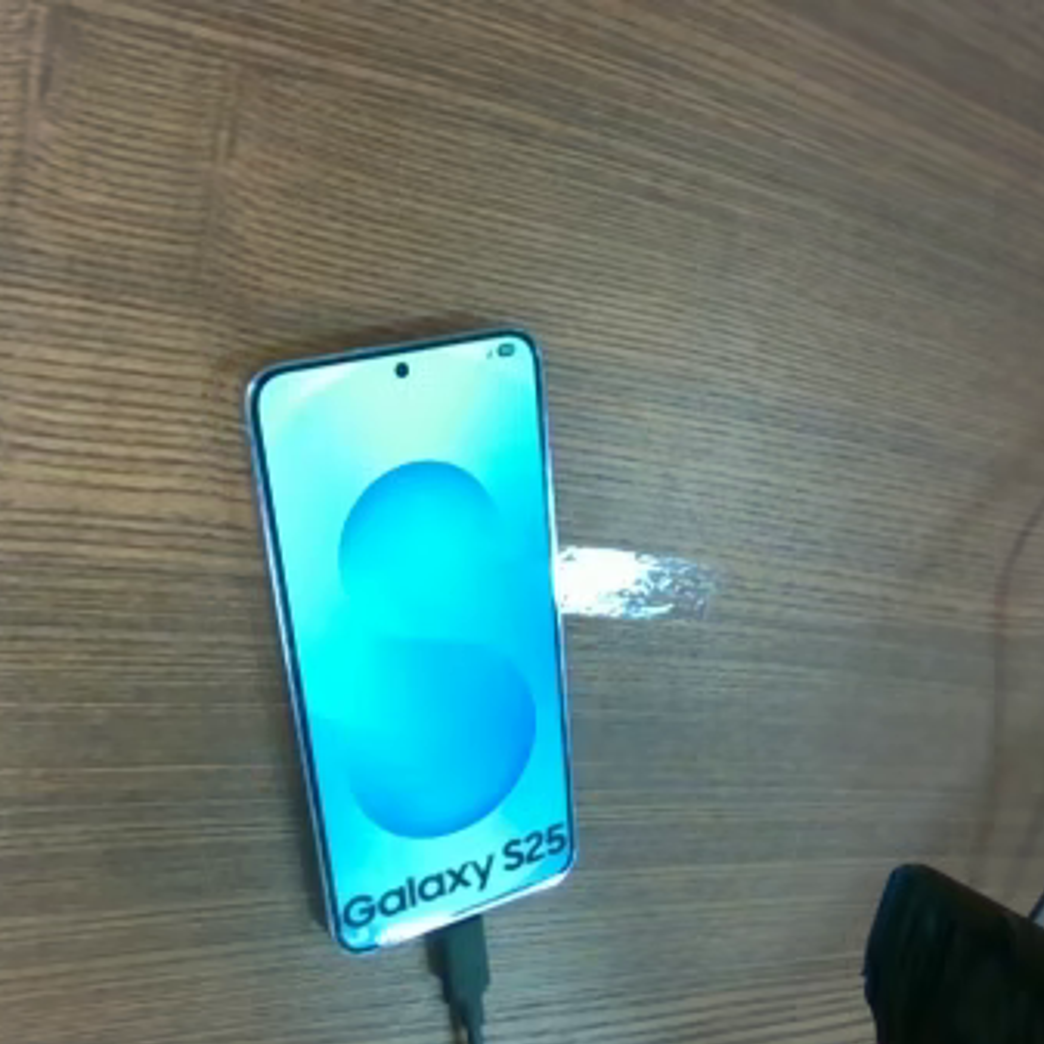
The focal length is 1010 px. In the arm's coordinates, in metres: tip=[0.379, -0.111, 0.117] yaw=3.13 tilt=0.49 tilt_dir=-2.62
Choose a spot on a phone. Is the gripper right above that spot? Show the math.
Phone: at (394, 432)
Where the gripper would land: (134, 597)
Offset right in the picture ≈ 0.057 m
Offset up in the picture ≈ 0.034 m
Picture right, in the arm's axes = (cos(yaw), sin(yaw)) = (cos(3.13), sin(3.13)) = (-1.000, 0.012)
Picture up, in the arm's axes = (-sin(yaw), cos(yaw)) = (-0.012, -1.000)
Move = offset right × picture right + offset up × picture up = 0.057 × (-1.000, 0.012) + 0.034 × (-0.012, -1.000) = (-0.057, -0.033) m
Goal = tip + move = (0.379, -0.111) + (-0.057, -0.033) = (0.322, -0.144) m
Distance to move = √((-0.057)² + (-0.033)²) = 0.066 m
Lined up (within 0.02 m)? 0.066 ≥ 0.02, so no
